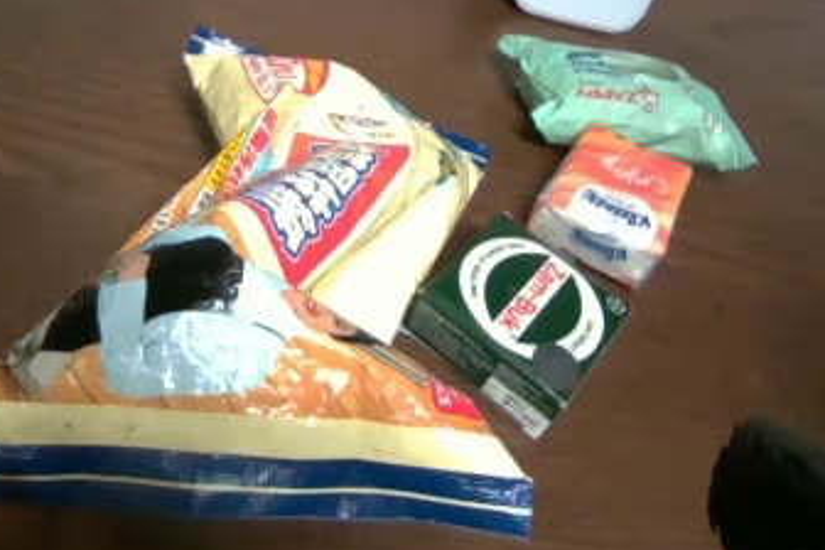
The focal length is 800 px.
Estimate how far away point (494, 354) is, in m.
0.271
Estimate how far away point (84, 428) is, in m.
0.174
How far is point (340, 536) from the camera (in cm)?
23.5
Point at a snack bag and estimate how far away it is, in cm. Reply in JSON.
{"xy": [588, 87], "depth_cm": 38.8}
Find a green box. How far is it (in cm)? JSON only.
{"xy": [516, 315], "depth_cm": 28.0}
